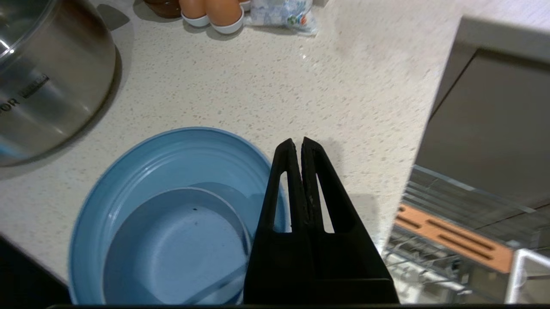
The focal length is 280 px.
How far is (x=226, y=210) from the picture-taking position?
23.9cm

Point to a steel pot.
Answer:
(47, 81)

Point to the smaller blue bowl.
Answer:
(172, 244)

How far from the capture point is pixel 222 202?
0.768 feet

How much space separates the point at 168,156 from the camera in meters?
0.286

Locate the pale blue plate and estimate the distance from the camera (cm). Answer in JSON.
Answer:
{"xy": [172, 150], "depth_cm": 28.6}

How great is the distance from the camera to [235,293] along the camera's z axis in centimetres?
22.4
